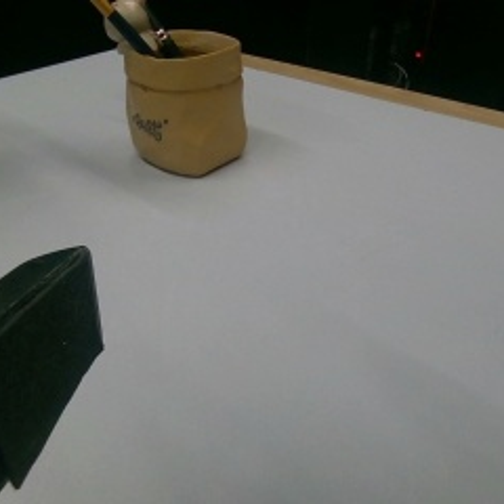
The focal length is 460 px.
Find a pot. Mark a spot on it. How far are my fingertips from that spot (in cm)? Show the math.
Where the fingertips would meet: at (316, 278), depth ≈ 11.2 cm
Pot: at (185, 99), depth ≈ 27.6 cm
Ahead = object depth − fingertip depth = 27.6 − 11.2 = 16.4 cm
Right of the fingertips ≈ -6.6 cm
Down from the fingertips ≈ -9.9 cm
Distance = √(ahead² + right² + down²) = √(16.4² + (-6.6)² + (-9.9)²) = 20.3 cm
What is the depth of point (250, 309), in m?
0.21
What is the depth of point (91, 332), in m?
0.09
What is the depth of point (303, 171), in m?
0.32
